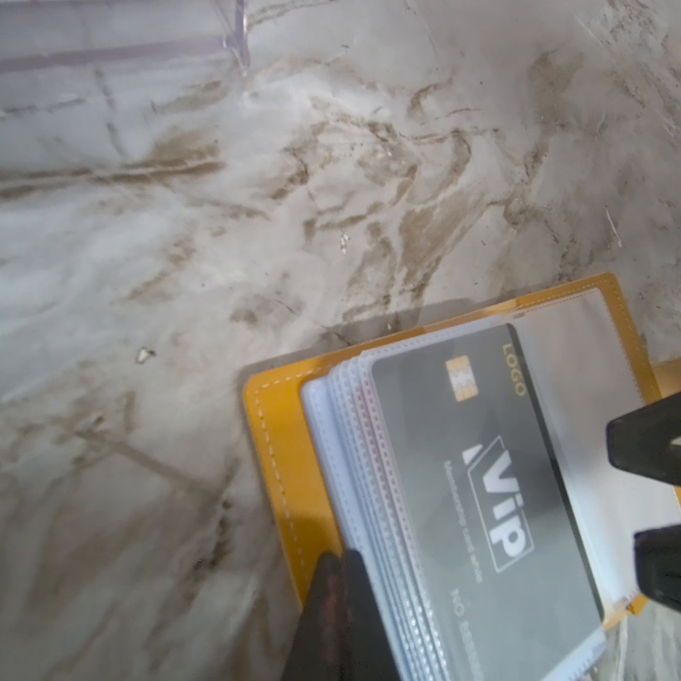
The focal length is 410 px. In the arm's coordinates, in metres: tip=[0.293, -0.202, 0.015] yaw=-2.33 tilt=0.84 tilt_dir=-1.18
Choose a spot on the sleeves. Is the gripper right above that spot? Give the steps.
Sleeves: pixel (349, 468)
Going straight down, the gripper lands at: (322, 576)
Offset right in the picture ≈ 0.003 m
Offset up in the picture ≈ 0.024 m
Picture right, in the arm's axes = (cos(yaw), sin(yaw)) = (cos(-2.33), sin(-2.33)) = (-0.688, -0.725)
Picture up, in the arm's axes = (-sin(yaw), cos(yaw)) = (0.725, -0.688)
Move = offset right · picture right + offset up · picture up = 0.003 · (-0.688, -0.725) + 0.024 · (0.725, -0.688) = (0.015, -0.019) m
Target = tip + move = (0.293, -0.202) + (0.015, -0.019) = (0.308, -0.221) m
Length of the move = √(0.015² + (-0.019)²) = 0.024 m
Lined up (within 0.02 m)? 0.024 ≥ 0.02, so no
